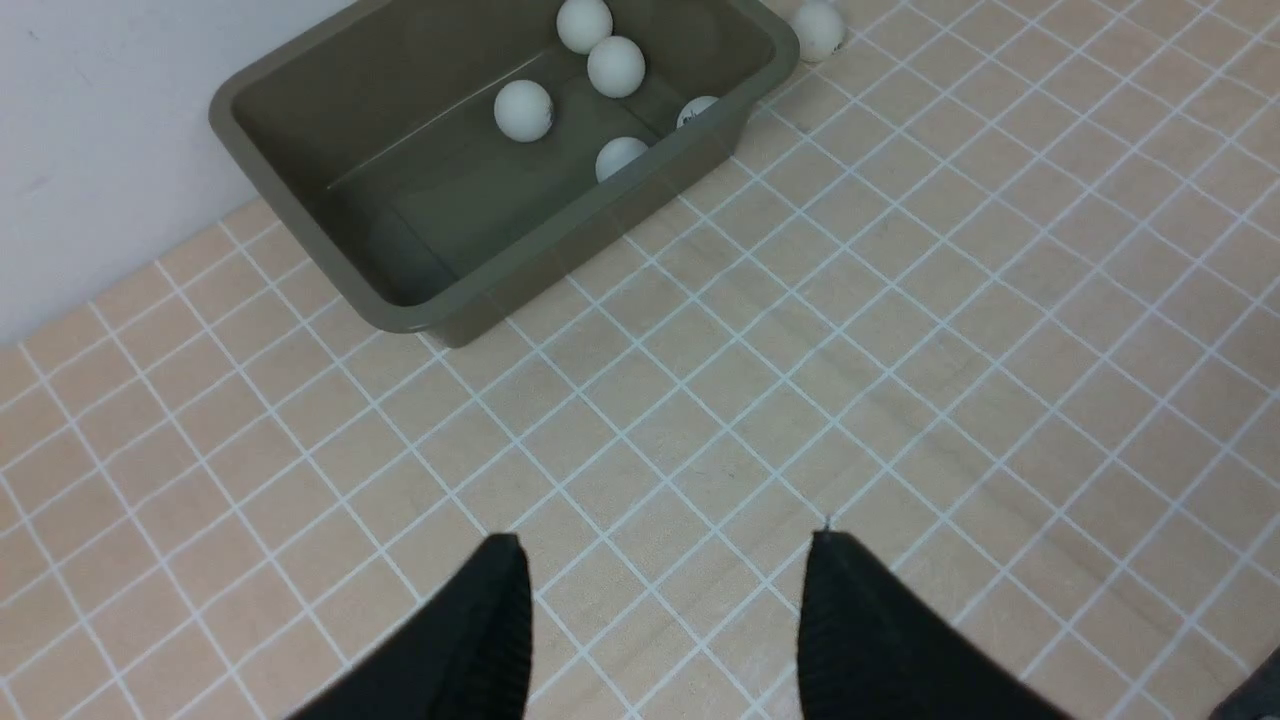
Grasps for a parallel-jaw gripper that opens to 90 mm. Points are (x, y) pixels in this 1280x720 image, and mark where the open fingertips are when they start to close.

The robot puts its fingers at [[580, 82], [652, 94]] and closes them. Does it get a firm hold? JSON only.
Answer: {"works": true}

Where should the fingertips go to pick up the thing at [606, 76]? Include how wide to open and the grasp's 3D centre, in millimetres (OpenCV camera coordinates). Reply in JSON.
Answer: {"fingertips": [[583, 58], [653, 110]], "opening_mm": 72, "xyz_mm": [-19, -202, 638]}

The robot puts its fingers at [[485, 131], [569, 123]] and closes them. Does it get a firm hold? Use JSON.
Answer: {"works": true}

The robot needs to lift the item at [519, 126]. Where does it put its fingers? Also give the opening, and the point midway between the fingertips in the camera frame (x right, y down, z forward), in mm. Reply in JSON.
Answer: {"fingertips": [[485, 137], [569, 119]], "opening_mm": 59, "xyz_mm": [-80, -167, 622]}

